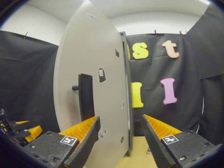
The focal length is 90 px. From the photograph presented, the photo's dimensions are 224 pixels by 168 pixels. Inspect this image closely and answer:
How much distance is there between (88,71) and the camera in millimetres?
214

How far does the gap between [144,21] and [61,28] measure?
5.511 feet

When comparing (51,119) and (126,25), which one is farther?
(126,25)

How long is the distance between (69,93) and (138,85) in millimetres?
848

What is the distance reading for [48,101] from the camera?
23.47 inches

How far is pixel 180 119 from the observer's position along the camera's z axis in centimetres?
69.6

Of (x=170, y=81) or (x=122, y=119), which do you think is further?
(x=170, y=81)

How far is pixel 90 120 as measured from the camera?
140mm

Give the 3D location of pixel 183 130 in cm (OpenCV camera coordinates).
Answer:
(81.1, 63.3, 66.0)

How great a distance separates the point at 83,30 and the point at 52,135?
0.26 m

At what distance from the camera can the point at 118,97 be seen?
1.153ft

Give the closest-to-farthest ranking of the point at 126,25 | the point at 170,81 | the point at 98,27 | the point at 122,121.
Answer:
1. the point at 98,27
2. the point at 122,121
3. the point at 170,81
4. the point at 126,25

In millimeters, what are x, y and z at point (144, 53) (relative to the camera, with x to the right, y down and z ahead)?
(368, -394, 935)

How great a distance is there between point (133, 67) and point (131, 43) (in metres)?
0.36

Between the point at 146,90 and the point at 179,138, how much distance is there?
0.89 meters

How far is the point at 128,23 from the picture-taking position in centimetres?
111.3

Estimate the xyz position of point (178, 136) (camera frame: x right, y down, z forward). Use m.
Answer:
(0.069, 0.065, 0.061)

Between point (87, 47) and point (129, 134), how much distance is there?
50.8 cm

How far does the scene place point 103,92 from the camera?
0.27 m

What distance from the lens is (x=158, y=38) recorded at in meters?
0.89

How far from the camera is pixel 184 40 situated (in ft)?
2.32

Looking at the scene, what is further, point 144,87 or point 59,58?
point 144,87

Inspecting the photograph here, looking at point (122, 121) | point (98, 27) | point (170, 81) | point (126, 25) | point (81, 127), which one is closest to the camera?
point (81, 127)
